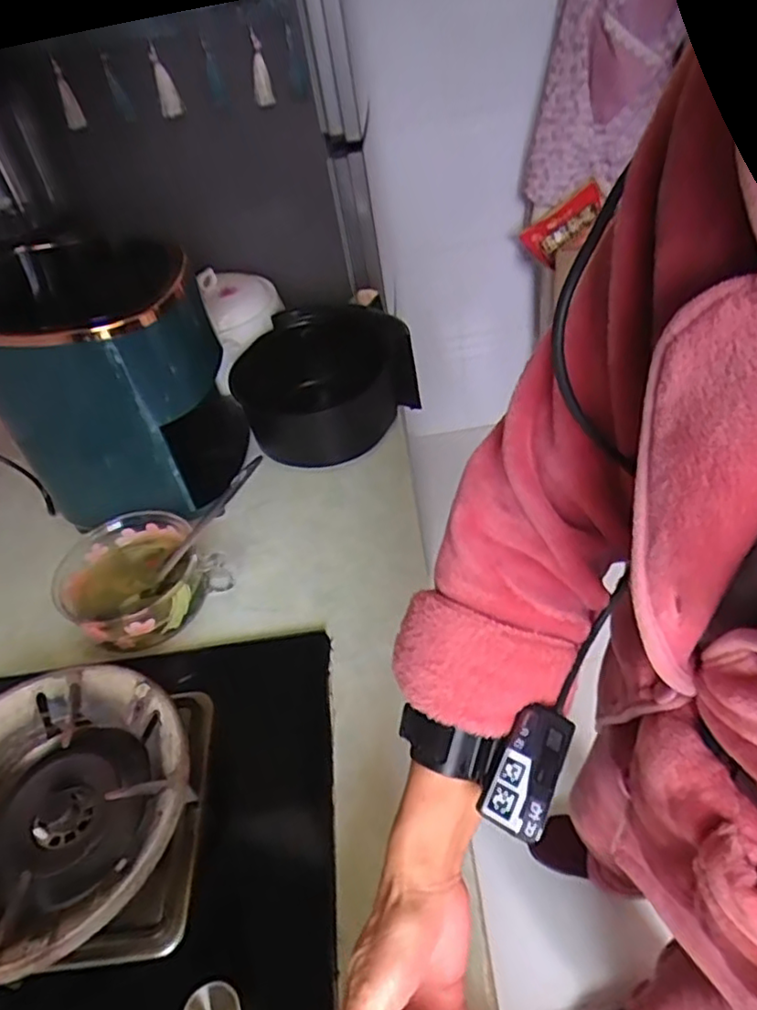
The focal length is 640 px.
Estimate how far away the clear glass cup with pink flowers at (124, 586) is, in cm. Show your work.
Edge pixels: (52, 595), (200, 519)
Actual size ≈ 18.0 cm
Size in the image = √((200 - 52)² + (595 - 519)²) = 166 px
Distance = focal length · actual size / size in the image = 640 · 18.0 / 166 = 69.4 cm
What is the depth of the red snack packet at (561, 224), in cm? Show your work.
Edge pixels: (530, 256), (600, 186)
Actual size ≈ 23.5 cm
Size in the image = √((600 - 530)² + (256 - 186)²) = 99 px
Distance = focal length · actual size / size in the image = 640 · 23.5 / 99 = 151.9 cm
